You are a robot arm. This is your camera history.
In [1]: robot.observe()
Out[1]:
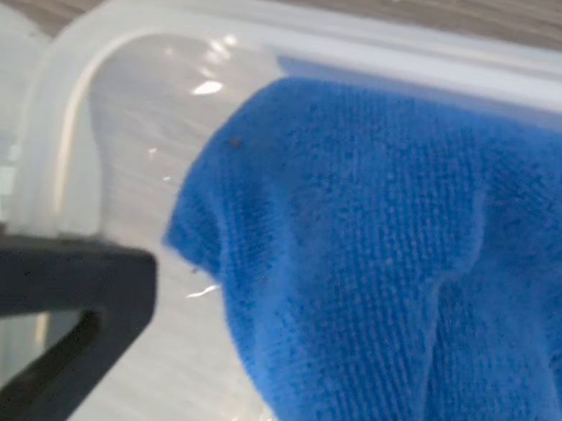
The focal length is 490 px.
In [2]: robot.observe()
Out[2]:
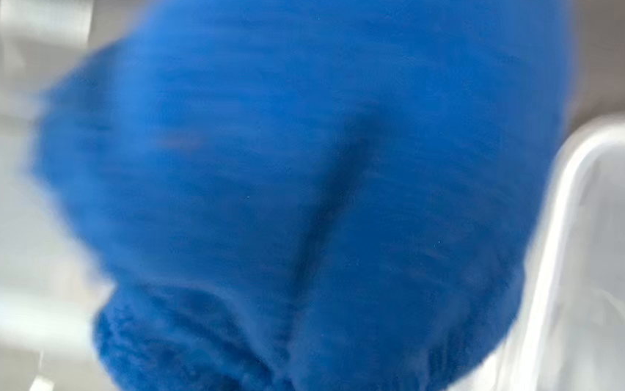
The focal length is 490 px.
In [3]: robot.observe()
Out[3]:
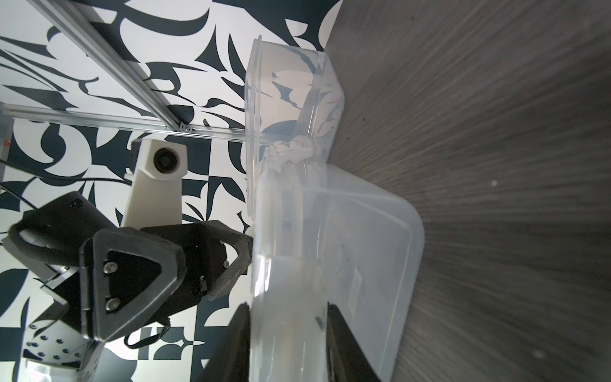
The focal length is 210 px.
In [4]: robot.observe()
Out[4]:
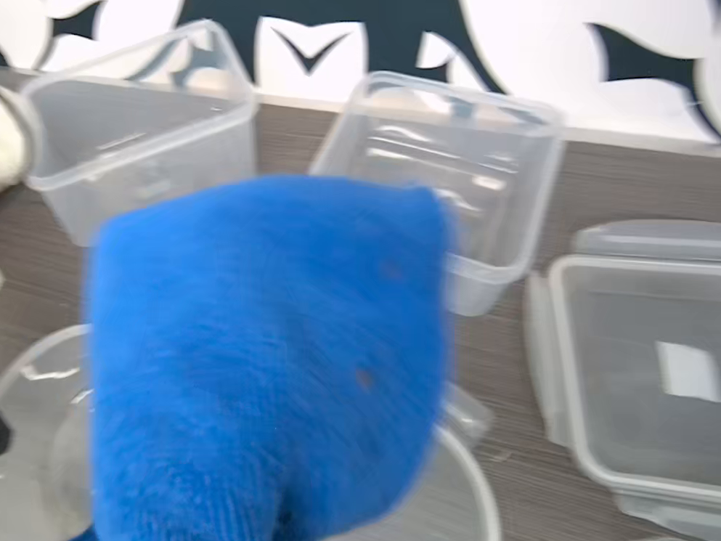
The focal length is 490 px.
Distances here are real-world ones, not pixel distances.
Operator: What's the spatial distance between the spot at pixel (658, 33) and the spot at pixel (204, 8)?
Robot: 16.5 inches
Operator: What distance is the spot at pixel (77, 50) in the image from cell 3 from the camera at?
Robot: 16.5 inches
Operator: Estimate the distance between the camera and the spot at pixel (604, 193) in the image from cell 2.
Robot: 6.8 inches
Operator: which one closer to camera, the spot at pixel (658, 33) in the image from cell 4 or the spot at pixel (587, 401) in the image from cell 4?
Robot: the spot at pixel (587, 401) in the image from cell 4
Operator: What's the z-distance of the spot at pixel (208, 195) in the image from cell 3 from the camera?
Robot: 29.6 inches
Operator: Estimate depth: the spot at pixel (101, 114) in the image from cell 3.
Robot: 27.1 inches
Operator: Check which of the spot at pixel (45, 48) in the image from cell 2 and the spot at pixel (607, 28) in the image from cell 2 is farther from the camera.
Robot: the spot at pixel (45, 48) in the image from cell 2
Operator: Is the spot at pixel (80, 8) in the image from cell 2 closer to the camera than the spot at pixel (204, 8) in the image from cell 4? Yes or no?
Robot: yes
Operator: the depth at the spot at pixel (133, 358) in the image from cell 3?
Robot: 27.0 inches
